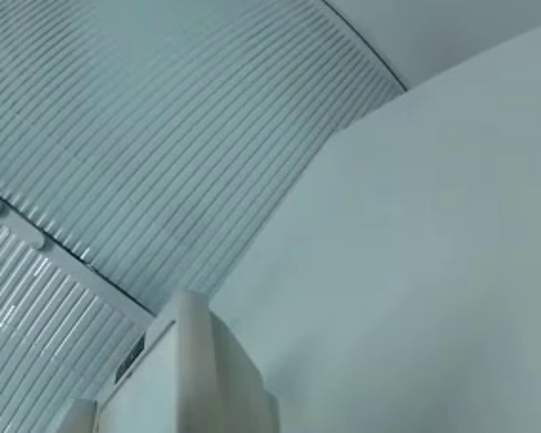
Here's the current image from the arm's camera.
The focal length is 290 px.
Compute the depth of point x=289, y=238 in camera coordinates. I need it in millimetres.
About 487 mm
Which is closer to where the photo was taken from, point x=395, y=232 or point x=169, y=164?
Point x=395, y=232
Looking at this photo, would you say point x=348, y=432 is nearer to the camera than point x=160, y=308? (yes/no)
Yes
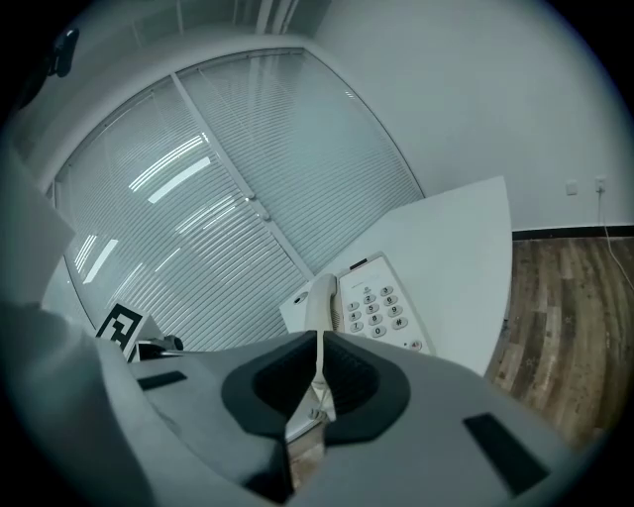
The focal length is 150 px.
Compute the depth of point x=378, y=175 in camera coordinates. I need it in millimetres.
About 876 mm
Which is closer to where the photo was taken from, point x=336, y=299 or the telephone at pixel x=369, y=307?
The telephone at pixel x=369, y=307
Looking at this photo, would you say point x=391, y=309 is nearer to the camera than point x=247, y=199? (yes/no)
Yes
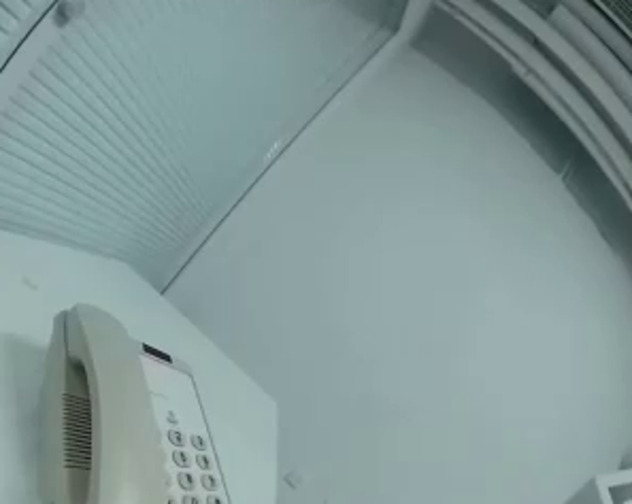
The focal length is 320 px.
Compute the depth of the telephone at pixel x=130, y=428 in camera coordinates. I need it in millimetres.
About 132 mm
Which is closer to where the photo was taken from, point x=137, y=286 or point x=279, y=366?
Point x=137, y=286
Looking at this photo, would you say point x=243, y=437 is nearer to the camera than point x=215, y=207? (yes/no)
Yes
